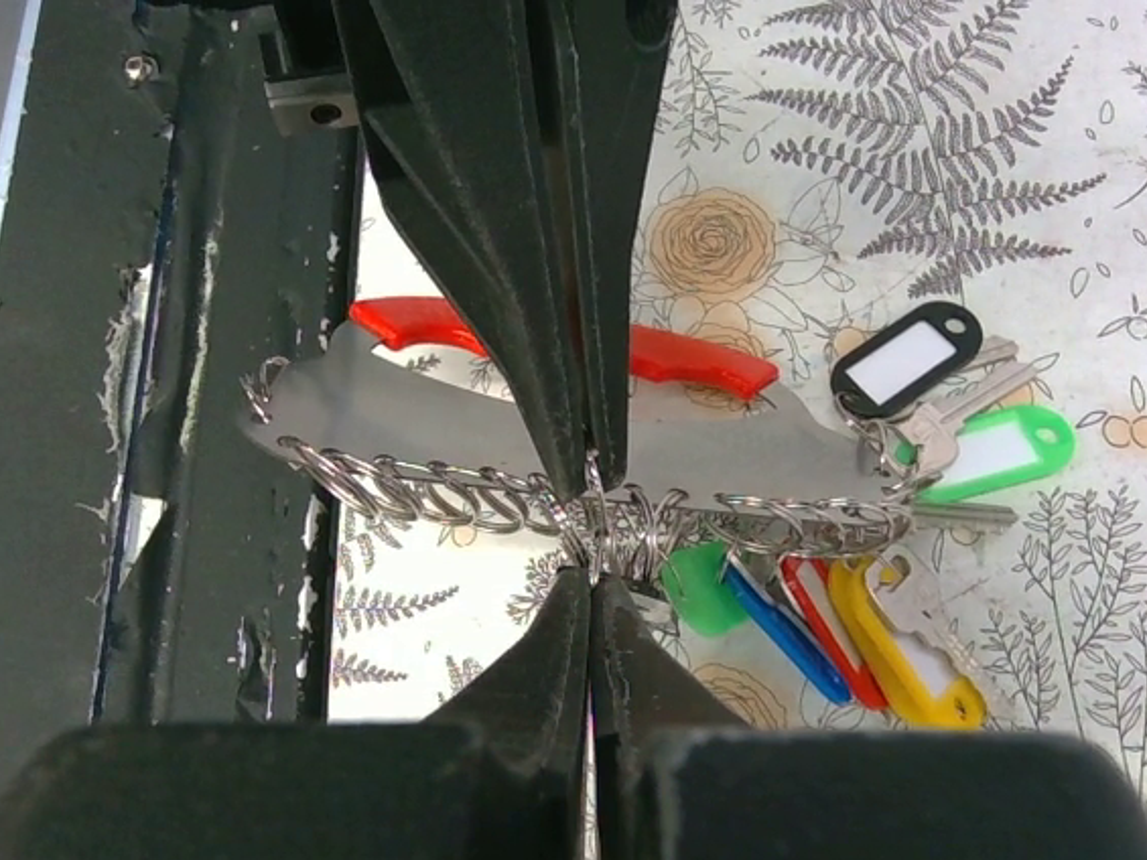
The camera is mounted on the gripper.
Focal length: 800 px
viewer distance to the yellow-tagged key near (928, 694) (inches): 8
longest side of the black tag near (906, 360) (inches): 2
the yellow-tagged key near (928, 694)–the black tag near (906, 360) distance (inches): 4
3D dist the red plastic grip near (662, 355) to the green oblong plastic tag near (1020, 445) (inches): 4
